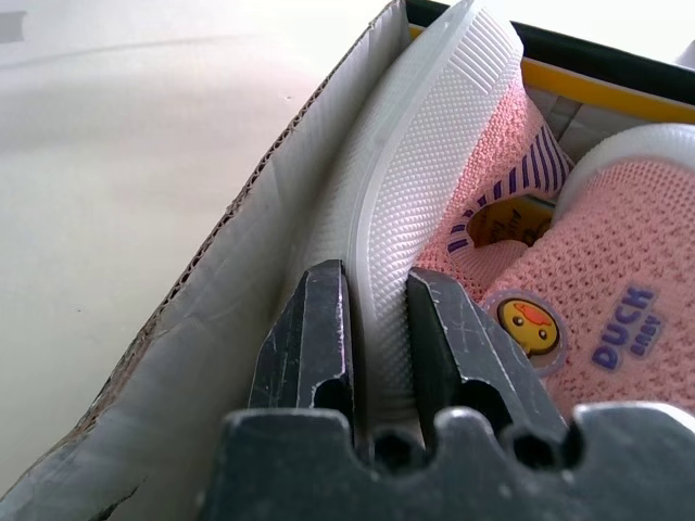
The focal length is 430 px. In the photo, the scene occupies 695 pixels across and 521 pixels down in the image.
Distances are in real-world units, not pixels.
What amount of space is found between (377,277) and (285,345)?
2.6 cm

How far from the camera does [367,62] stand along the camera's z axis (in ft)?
0.41

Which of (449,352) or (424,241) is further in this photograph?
(424,241)

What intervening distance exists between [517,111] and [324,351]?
0.324ft

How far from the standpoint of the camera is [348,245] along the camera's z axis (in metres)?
0.09

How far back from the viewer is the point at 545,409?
0.193 ft

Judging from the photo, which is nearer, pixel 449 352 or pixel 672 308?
pixel 449 352

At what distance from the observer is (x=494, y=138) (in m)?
0.12

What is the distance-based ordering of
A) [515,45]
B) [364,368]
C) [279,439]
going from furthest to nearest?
[515,45], [364,368], [279,439]

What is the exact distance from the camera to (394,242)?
0.09 meters

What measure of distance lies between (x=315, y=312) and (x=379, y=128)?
2.07 inches

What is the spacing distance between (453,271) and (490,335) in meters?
0.06

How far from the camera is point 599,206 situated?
11.7cm

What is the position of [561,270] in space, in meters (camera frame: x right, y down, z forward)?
(0.056, 0.003, 0.108)

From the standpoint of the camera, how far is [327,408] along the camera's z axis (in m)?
0.06

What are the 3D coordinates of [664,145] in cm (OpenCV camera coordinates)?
(8.8, -3.1, 11.6)

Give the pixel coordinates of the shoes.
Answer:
(510, 261)

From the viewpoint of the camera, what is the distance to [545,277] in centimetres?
10.9
